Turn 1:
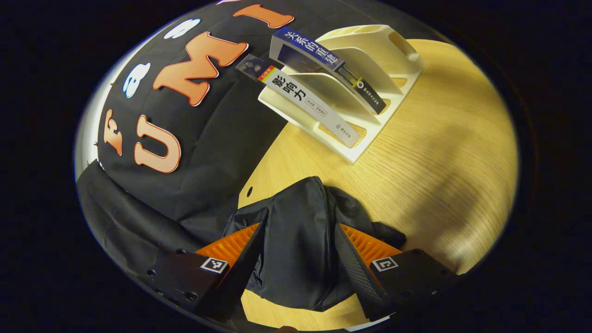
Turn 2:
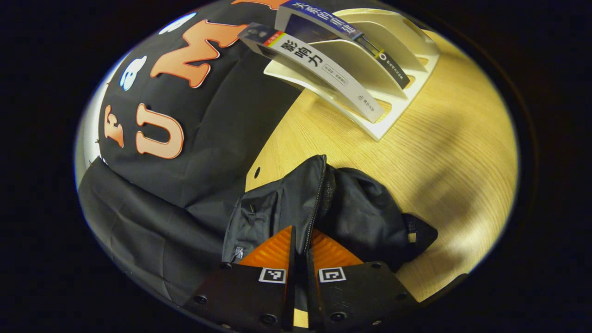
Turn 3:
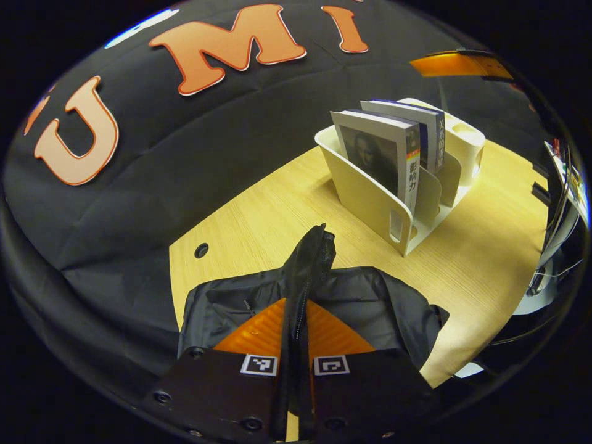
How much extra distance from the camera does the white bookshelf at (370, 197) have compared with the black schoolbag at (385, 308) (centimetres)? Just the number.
5.3

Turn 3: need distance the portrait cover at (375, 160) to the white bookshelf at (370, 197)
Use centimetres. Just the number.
7.2

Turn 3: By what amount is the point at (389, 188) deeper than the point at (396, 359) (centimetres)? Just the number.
23.3

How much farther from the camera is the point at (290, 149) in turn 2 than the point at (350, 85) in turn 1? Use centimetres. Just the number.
25.6

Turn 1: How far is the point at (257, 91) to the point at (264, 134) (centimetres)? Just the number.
24.1

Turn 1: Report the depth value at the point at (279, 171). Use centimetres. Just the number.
49.6

